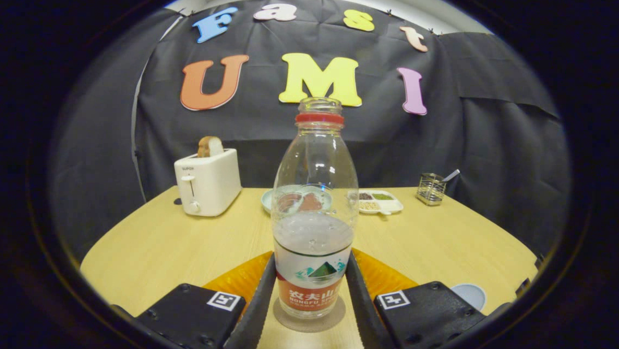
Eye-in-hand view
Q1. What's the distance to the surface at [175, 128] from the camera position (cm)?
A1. Around 67 cm

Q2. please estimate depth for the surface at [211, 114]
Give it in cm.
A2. Around 67 cm

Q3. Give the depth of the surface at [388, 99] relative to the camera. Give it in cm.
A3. Around 69 cm

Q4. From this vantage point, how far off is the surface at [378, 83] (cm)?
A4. Around 68 cm

